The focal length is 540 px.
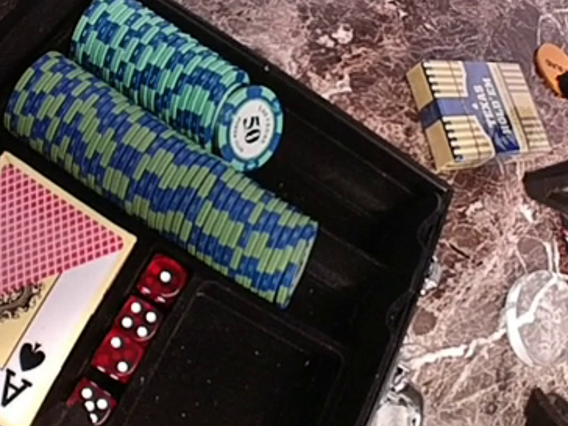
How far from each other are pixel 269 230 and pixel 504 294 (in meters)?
0.17

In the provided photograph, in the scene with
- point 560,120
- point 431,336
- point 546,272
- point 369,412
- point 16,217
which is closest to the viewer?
point 16,217

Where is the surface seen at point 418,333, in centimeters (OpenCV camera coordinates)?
(7.0, 6.4, 27.0)

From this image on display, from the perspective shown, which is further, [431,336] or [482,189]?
[482,189]

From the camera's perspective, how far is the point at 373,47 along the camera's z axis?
31.7 cm

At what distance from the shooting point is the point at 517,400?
280 mm

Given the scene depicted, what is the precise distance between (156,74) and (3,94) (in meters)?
0.06

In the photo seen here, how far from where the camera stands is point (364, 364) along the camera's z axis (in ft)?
0.72

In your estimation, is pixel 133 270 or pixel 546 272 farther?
pixel 546 272

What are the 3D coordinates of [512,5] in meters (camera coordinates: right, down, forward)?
(0.191, -0.169, 0.394)

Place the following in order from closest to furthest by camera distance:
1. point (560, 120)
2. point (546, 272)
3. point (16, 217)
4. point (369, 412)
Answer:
1. point (16, 217)
2. point (369, 412)
3. point (546, 272)
4. point (560, 120)

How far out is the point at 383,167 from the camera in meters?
0.26

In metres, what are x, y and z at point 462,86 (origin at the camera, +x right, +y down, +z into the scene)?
(0.109, -0.076, 0.308)

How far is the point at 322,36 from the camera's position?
0.998ft

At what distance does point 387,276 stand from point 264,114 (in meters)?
0.09

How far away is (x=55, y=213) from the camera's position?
0.20 meters

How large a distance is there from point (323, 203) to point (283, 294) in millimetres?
65

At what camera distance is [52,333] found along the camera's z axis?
18.2cm

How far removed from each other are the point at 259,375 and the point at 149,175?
0.322 feet

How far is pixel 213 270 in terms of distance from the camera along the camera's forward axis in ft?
0.70

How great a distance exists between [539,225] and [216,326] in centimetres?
22.4

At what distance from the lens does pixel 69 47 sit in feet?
0.69

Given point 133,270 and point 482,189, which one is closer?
point 133,270
